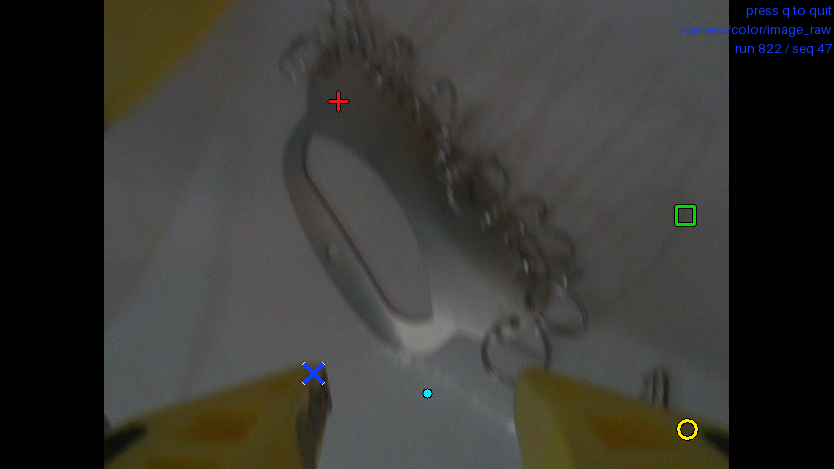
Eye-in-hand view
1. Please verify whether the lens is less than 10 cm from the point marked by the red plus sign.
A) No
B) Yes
A
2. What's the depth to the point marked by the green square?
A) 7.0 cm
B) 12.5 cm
B
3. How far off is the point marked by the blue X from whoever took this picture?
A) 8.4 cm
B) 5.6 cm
A
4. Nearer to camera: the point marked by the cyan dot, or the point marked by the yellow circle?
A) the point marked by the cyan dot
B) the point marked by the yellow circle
B
